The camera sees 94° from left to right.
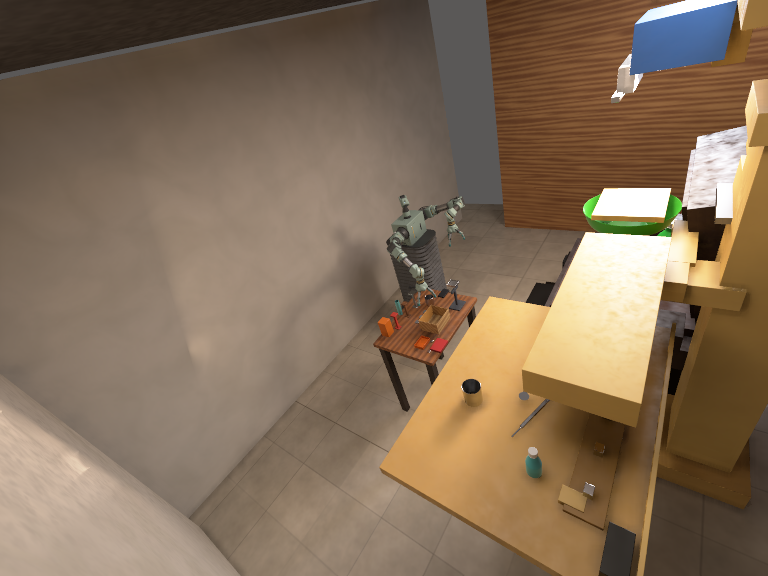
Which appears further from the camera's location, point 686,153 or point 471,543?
point 686,153

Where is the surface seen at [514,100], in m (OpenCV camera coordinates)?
(1.459, -2.097, 3.976)

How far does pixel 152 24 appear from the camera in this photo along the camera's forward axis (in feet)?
5.170

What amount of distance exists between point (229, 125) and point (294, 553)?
2.950 m

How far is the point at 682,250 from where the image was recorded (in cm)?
163.3

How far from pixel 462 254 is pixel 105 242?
376.6 cm

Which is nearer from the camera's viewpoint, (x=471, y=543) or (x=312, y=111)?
(x=471, y=543)

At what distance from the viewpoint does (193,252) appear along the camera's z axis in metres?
2.462

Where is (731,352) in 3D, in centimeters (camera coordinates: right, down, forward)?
(153.2, 28.4, 156.8)

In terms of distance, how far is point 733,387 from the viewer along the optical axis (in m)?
1.657

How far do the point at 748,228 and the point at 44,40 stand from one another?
2.642 m

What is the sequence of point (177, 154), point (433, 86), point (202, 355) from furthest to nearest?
1. point (433, 86)
2. point (202, 355)
3. point (177, 154)

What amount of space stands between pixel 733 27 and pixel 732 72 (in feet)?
6.290

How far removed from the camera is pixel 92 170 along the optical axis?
1969 millimetres

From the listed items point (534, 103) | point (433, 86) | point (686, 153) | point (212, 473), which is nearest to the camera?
point (212, 473)

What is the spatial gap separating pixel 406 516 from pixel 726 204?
2428mm

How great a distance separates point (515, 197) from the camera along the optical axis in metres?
4.651

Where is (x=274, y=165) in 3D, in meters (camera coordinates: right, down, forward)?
(-0.877, -0.981, 2.847)

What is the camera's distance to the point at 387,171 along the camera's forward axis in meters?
3.961

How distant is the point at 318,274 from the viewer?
3.398 meters

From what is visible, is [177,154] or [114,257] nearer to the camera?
[114,257]

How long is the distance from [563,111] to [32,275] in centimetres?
457.1

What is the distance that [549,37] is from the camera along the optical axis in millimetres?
3471
